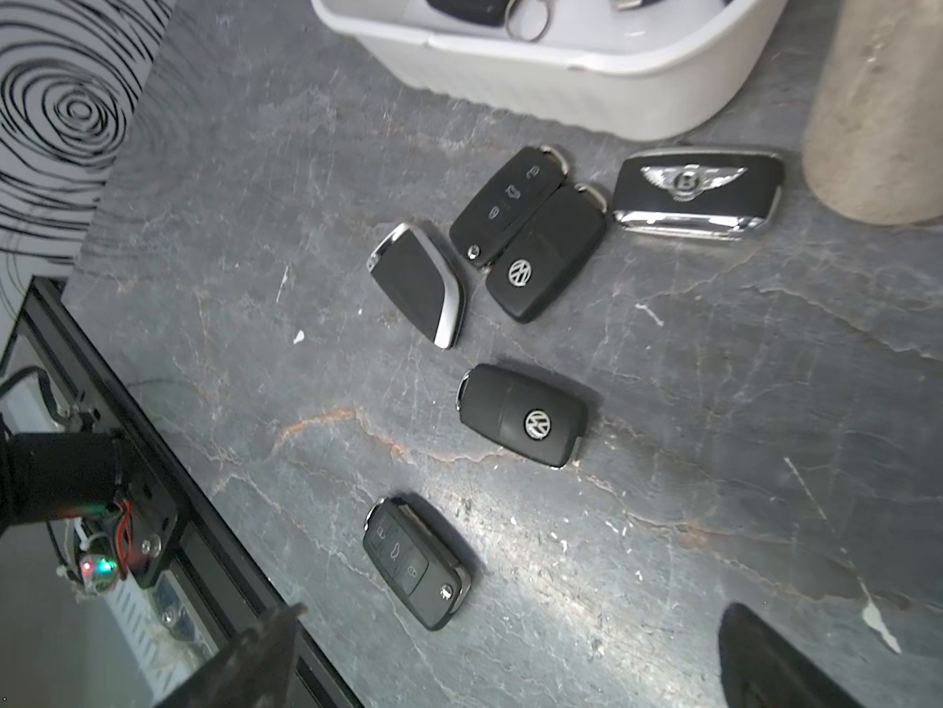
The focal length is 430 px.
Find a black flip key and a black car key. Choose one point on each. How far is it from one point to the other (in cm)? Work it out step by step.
Black flip key: pixel (408, 266), depth ≈ 24.9 cm
Black car key: pixel (524, 413), depth ≈ 20.3 cm
Gap in the image plane ≈ 9.9 cm
Depth gap = 24.9 − 20.3 = 4.6 cm
Distance = √(gap in the image plane² + depth gap²) = √(9.9² + 4.6²) = 10.9 cm
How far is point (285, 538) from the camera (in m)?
0.28
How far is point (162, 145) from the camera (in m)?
0.42
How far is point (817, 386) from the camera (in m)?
0.17
